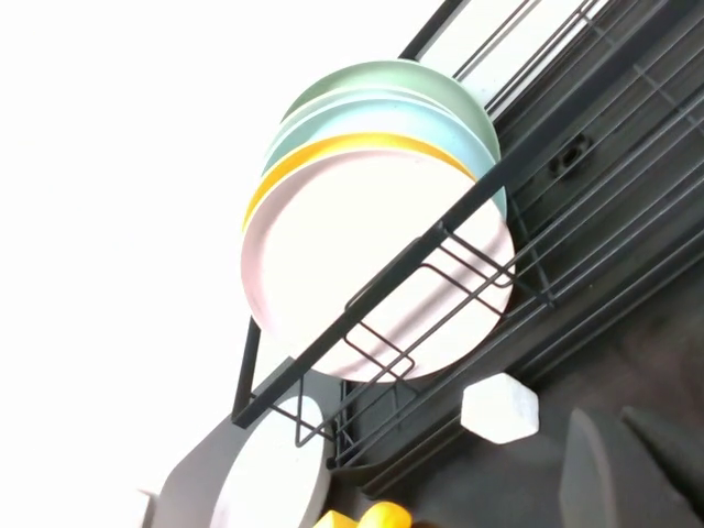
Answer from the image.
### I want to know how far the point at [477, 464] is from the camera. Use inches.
Roughly 17.5 in

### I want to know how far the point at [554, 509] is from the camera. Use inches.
Roughly 15.0 in

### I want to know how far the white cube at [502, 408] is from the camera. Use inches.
Roughly 16.4 in

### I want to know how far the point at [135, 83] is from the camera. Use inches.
Roughly 24.8 in

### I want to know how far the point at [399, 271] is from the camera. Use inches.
Roughly 16.1 in

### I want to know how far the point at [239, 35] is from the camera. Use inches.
Roughly 24.1 in

